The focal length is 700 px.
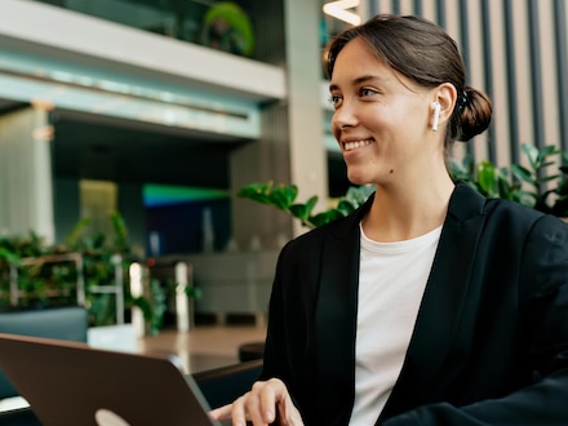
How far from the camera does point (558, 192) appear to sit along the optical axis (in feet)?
7.12

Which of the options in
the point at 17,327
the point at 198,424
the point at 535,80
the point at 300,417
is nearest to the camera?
the point at 198,424

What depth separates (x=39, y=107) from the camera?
24.8 ft

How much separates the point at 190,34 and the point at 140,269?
2983mm

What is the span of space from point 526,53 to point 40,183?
628cm

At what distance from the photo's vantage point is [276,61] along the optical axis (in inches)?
386

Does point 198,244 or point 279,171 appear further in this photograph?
point 198,244

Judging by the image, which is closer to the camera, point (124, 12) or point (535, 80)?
point (535, 80)

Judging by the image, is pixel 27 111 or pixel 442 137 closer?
pixel 442 137

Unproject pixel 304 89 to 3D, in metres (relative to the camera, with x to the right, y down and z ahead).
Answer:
(0.28, -1.72, 9.86)

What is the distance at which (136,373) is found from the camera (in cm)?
65

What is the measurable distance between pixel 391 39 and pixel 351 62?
2.8 inches

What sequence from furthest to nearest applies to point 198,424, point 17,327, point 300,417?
point 17,327
point 300,417
point 198,424

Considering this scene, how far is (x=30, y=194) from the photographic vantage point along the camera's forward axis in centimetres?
768

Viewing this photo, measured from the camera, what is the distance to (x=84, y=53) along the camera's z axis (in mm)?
7271

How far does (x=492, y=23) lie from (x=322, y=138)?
7500mm

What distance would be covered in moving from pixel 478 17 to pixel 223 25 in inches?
277

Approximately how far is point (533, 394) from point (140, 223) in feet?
47.7

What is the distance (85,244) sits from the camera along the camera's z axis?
23.5 ft

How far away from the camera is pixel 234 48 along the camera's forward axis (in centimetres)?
932

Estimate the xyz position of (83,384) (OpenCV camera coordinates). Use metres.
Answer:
(-0.21, 0.18, 0.72)

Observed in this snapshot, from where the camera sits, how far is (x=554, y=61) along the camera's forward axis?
249 centimetres

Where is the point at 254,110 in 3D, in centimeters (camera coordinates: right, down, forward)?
(-41, -145, 997)
